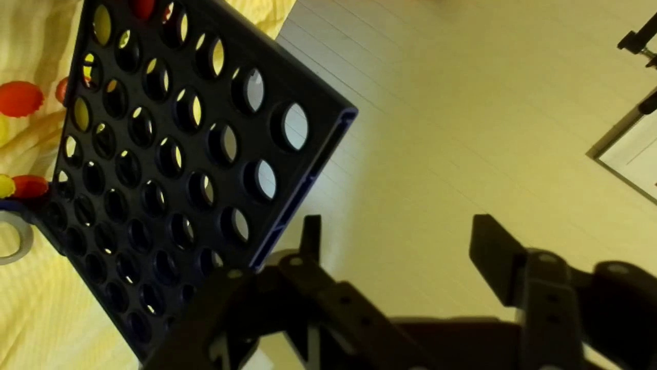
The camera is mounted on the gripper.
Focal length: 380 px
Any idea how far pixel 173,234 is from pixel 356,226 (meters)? roughly 1.523 meters
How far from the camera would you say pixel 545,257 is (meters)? 0.123 meters, roughly.
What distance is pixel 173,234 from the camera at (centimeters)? It's 24.8 centimeters away.
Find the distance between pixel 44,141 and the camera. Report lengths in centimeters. About 32.6 centimeters.
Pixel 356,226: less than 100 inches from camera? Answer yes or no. yes
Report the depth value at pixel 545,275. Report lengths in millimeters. It's roughly 112 millimeters from the lens.
